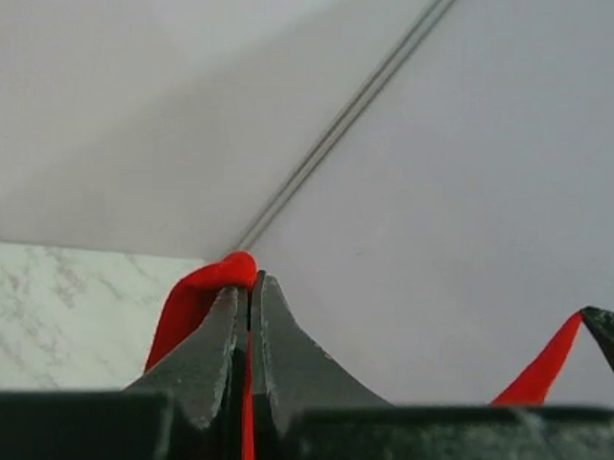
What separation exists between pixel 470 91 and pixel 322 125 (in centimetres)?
27.8

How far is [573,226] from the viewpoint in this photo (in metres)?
0.903

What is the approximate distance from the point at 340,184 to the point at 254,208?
19.3cm

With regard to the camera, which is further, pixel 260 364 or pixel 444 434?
pixel 260 364

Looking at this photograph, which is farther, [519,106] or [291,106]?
[291,106]

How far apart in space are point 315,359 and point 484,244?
0.927 m

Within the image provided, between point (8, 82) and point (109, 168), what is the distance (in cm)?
23.3

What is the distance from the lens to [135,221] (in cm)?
105.6

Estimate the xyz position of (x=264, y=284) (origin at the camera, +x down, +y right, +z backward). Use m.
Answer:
(0.013, -0.010, -0.138)

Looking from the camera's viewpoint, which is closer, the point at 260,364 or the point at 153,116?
the point at 260,364

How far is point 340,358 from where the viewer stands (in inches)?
43.49

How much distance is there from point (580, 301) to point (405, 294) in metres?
0.277

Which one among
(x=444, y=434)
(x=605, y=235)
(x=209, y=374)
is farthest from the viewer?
(x=605, y=235)

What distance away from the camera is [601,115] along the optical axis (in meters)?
0.896

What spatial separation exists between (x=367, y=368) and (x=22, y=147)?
689 millimetres

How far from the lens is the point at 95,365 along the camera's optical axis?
86.1 cm

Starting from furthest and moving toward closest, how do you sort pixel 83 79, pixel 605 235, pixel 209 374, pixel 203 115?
pixel 203 115
pixel 605 235
pixel 83 79
pixel 209 374

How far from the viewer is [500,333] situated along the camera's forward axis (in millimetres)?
944

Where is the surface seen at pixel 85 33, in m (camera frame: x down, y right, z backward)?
(-0.256, -0.289, -0.728)

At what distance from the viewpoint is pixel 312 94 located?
105.3 cm

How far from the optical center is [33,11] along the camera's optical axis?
2.198 feet

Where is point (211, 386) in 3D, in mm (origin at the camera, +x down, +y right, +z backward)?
(22, -13, -80)

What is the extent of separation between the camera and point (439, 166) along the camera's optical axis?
1035 millimetres
